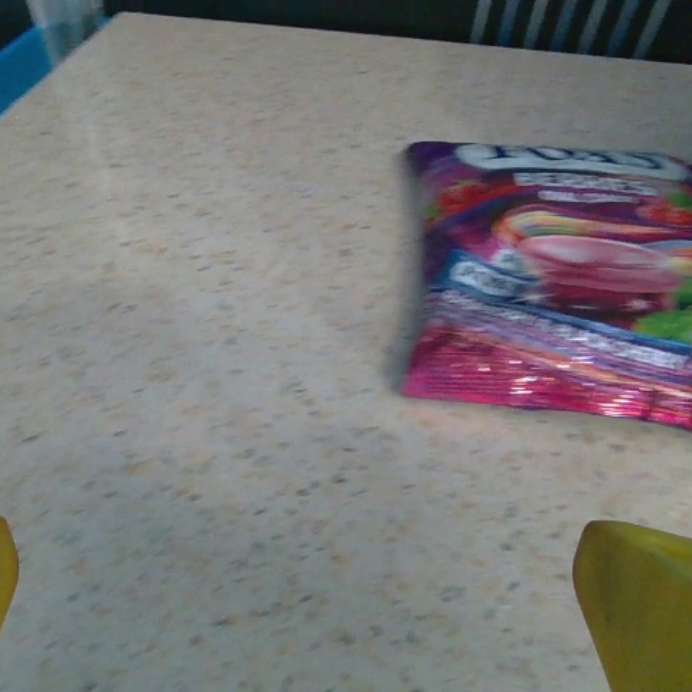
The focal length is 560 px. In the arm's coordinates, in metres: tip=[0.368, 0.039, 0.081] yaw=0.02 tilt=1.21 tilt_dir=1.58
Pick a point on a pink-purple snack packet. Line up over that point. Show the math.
Pink-purple snack packet: at (573, 281)
Where the gripper would land: (286, 658)
Error right in the image ≈ 0.101 m
Error up in the image ≈ 0.117 m
Image right, in the arm's axes = (cos(yaw), sin(yaw)) = (cos(0.02), sin(0.02)) = (1.000, 0.020)
Image up, in the arm's axes = (-sin(yaw), cos(yaw)) = (-0.020, 1.000)
Move = error right × image right + error up × image up = 0.101 × (1.000, 0.020) + 0.117 × (-0.020, 1.000) = (0.099, 0.119) m
New position = tip + move = (0.368, 0.039) + (0.099, 0.119) = (0.467, 0.158) m
Distance to move = √(0.099² + 0.119²) = 0.155 m
Already lined up (within 0.02 m)? 0.155 ≥ 0.02, so no
